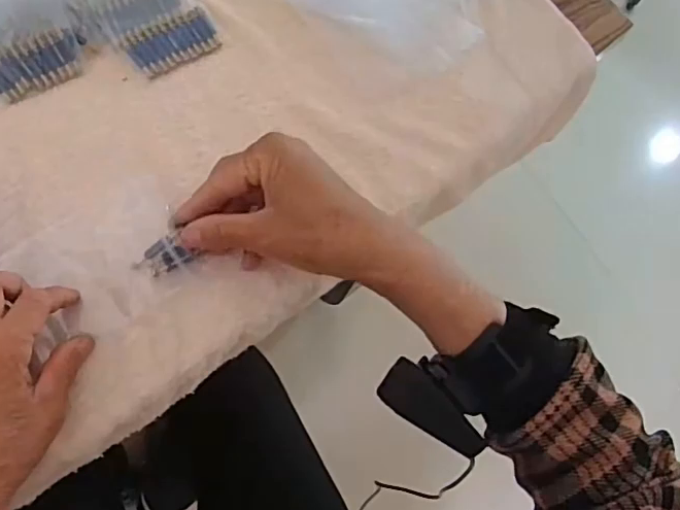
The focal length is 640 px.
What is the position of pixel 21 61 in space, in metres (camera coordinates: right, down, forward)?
(-0.214, -0.146, 0.399)

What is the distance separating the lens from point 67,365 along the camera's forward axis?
324mm

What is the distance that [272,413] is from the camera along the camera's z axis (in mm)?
653

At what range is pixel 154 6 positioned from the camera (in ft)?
1.45

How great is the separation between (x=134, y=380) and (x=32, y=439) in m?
0.07

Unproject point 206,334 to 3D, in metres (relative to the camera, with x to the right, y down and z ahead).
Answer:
(-0.079, 0.047, 0.367)

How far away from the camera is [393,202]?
1.406 ft

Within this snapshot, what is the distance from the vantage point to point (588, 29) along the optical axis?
0.55 metres

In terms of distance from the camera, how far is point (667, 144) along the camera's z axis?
1968 millimetres

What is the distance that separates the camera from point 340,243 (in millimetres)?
326

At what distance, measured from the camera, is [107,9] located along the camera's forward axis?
427 mm

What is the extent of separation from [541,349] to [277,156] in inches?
6.96

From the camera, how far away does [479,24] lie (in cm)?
50.1

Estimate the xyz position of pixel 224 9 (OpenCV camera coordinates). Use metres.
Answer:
(-0.075, -0.189, 0.461)
